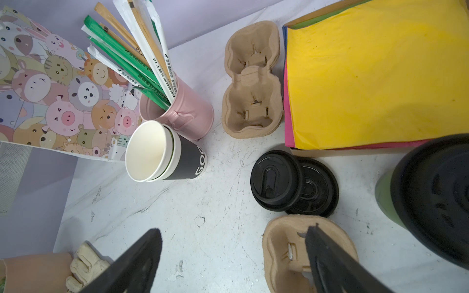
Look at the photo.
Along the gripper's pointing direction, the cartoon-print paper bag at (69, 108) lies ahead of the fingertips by 0.259 metres.
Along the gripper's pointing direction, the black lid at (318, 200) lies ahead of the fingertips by 0.111 metres.
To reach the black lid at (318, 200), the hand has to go right.
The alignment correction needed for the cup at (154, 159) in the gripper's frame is 0.140 metres left and 0.067 metres down.
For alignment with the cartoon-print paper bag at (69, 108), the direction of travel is left.
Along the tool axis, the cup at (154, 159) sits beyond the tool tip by 0.186 metres.
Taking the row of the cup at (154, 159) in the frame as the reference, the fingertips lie below it.
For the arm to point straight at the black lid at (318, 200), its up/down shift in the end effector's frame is 0.082 metres down.
